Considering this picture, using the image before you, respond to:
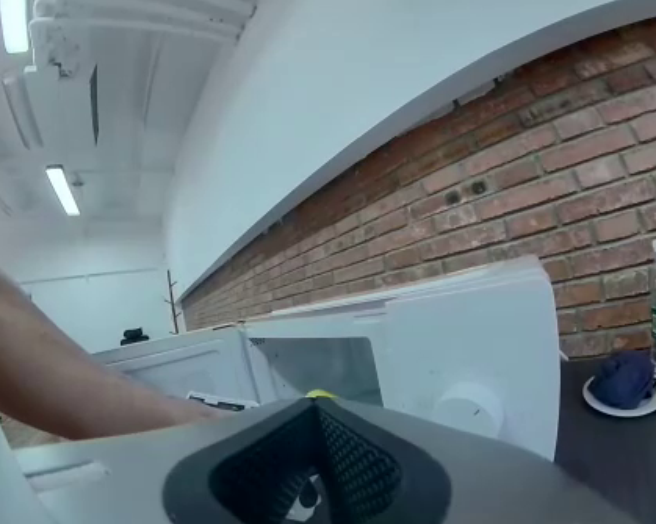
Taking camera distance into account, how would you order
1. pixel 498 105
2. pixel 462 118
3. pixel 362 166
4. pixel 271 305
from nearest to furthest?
pixel 498 105
pixel 462 118
pixel 362 166
pixel 271 305

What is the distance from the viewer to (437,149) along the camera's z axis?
582 millimetres

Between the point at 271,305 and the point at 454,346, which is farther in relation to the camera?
the point at 271,305

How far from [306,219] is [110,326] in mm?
4110

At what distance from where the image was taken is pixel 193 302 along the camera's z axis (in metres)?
2.94

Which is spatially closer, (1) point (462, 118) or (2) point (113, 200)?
(1) point (462, 118)

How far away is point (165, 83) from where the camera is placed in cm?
160.7

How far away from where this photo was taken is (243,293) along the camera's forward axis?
1575 mm

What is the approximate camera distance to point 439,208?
0.60 metres

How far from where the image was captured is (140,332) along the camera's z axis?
315.2 centimetres

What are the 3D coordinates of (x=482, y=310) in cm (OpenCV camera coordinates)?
(7.5, 2.2, 10.2)

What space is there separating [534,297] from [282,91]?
42.96 inches

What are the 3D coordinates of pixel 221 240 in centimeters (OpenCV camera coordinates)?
(-68.2, -14.9, 144.7)

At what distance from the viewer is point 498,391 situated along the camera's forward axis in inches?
3.68

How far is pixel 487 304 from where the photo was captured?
0.330 feet

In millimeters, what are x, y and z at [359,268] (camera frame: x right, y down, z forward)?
(108, 21, 814)

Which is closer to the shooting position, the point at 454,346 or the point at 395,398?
the point at 454,346

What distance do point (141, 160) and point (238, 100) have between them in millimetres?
2255

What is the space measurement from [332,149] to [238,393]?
68.0cm

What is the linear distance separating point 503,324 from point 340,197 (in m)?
0.80

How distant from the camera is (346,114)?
0.64 m

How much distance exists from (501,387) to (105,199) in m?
4.62

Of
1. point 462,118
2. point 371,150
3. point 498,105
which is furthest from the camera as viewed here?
point 371,150
